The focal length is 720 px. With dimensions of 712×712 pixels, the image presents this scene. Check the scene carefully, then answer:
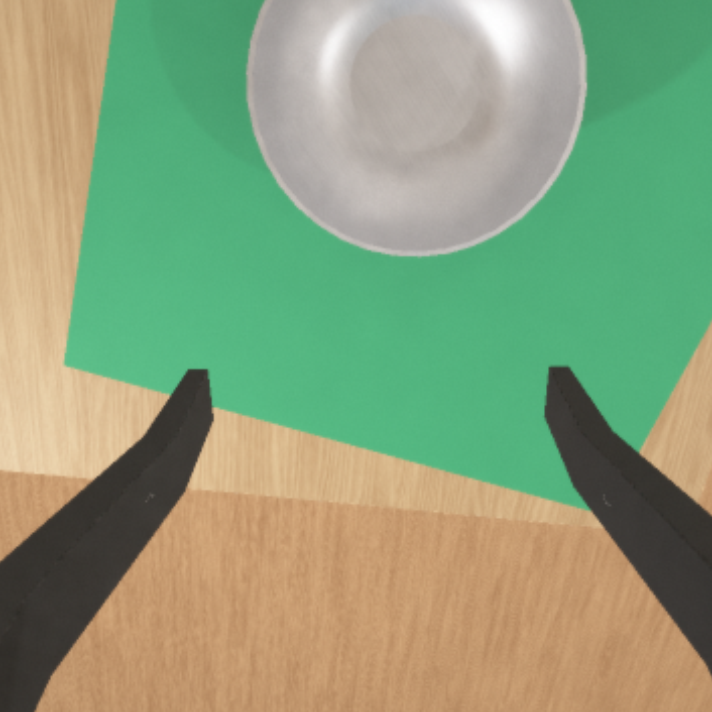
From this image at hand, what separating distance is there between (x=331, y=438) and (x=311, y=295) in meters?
0.109

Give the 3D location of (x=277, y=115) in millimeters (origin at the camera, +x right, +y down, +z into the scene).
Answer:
(-41, -127, 377)

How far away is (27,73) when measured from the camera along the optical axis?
16.13 inches

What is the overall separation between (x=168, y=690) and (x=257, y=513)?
0.630m

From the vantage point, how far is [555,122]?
0.367 meters

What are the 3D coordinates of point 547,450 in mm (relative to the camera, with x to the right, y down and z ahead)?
(135, 66, 501)

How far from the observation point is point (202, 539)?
1667 millimetres

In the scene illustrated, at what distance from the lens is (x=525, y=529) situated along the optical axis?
1.599 meters

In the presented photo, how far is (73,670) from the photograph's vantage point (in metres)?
1.886

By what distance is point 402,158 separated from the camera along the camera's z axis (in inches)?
16.19

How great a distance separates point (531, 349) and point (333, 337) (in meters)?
0.130

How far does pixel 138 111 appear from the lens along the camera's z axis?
0.415 meters

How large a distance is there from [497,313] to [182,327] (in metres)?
0.205

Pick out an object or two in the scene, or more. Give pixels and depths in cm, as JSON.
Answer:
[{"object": "bowl", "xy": [416, 77], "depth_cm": 39.1}]

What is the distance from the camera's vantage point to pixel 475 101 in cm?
39.5
